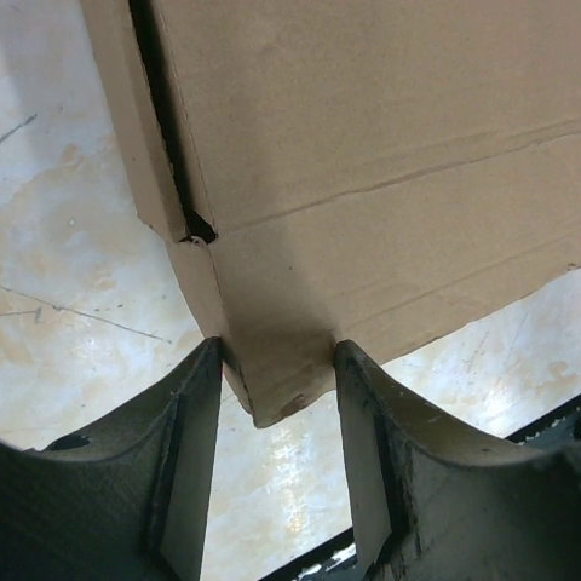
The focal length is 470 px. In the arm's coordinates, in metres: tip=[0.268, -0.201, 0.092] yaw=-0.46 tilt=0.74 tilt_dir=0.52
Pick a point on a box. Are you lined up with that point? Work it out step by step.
Box: pixel (370, 172)
Spot straight below the gripper: (285, 352)
Gap right in the image ≈ 0.022 m
Gap up in the image ≈ 0.055 m
Image right, in the arm's axes = (cos(yaw), sin(yaw)) = (cos(-0.46), sin(-0.46)) = (0.896, -0.444)
Image up, in the arm's axes = (-sin(yaw), cos(yaw)) = (0.444, 0.896)
Move = gap right × image right + gap up × image up = 0.022 × (0.896, -0.444) + 0.055 × (0.444, 0.896) = (0.044, 0.040) m
Goal = tip + move = (0.268, -0.201) + (0.044, 0.040) = (0.312, -0.161) m
Distance to move = √(0.044² + 0.040²) = 0.059 m
Lined up (within 0.02 m)? 0.059 ≥ 0.02, so no
